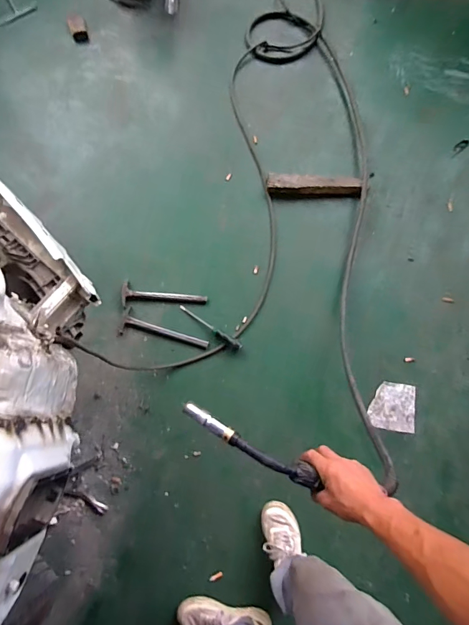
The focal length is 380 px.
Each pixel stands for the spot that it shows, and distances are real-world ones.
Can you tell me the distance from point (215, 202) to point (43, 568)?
1.287 meters

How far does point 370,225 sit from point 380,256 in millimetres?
122

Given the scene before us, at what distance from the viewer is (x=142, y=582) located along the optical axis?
1160 millimetres

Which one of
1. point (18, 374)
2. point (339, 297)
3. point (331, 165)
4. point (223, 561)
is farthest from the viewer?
point (331, 165)

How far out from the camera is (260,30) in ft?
5.804

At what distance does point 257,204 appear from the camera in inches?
58.20

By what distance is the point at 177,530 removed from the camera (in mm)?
1193

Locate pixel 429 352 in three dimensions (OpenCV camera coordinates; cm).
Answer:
(67.7, 14.3, 137.2)

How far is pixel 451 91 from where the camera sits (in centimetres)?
170.8

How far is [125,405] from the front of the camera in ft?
4.245

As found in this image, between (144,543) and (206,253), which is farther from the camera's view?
(206,253)

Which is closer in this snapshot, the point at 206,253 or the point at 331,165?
the point at 206,253

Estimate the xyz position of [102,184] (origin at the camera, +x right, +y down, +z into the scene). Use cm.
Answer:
(-53.1, -51.1, 152.4)

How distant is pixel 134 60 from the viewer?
1724 mm

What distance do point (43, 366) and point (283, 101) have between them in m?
1.500

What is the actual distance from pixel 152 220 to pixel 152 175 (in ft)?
0.767

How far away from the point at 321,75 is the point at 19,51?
1.348 meters

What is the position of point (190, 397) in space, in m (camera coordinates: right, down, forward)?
(-0.152, 0.295, 1.302)

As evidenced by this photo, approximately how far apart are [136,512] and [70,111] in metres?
1.613

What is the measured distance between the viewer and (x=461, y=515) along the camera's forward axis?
3.904 feet

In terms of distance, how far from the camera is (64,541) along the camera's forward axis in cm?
117.6

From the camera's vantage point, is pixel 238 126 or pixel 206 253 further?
pixel 238 126

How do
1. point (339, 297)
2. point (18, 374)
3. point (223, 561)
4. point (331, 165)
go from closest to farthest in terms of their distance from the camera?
point (18, 374), point (223, 561), point (339, 297), point (331, 165)
